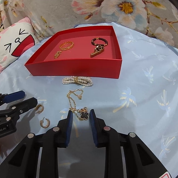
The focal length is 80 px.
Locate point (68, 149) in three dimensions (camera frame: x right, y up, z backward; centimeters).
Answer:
(-2.7, -8.3, -9.3)

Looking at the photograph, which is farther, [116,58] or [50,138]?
[116,58]

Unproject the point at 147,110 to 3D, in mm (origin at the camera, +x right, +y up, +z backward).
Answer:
(100, -34, -116)

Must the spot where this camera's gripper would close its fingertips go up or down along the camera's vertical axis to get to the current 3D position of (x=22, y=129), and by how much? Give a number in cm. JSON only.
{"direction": "down", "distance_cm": 3.5}

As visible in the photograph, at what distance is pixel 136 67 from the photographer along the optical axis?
18.5 cm

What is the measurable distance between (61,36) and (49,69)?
246 millimetres

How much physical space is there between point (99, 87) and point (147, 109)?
98 mm

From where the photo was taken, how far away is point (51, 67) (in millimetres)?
176

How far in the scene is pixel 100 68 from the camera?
0.516 ft

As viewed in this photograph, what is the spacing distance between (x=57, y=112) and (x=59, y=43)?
1.046 ft

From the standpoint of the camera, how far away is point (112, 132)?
0.07 meters

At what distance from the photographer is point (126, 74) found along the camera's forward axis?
0.575 feet

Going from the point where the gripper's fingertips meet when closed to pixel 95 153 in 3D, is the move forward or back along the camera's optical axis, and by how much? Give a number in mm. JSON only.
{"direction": "back", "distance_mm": 39}

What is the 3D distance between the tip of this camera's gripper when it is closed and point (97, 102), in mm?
34

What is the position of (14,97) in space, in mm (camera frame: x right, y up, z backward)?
(-161, -18, -132)

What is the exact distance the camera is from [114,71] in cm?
15.7

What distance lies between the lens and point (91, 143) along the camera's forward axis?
0.10m

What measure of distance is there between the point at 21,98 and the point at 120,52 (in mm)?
232

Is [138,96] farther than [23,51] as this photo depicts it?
No

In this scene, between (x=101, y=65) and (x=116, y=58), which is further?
(x=116, y=58)

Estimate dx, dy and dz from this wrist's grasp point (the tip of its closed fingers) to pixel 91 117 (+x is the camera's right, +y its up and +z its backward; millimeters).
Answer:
(14, 4, 20)

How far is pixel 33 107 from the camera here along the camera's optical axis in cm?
12.2

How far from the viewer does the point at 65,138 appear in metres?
0.07

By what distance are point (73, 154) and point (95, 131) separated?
0.178 ft

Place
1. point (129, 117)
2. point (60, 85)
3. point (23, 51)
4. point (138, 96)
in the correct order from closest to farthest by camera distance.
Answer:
point (129, 117) < point (138, 96) < point (60, 85) < point (23, 51)

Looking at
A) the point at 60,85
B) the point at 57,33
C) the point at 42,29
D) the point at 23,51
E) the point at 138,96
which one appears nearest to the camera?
the point at 138,96

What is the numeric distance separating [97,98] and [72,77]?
6.9cm
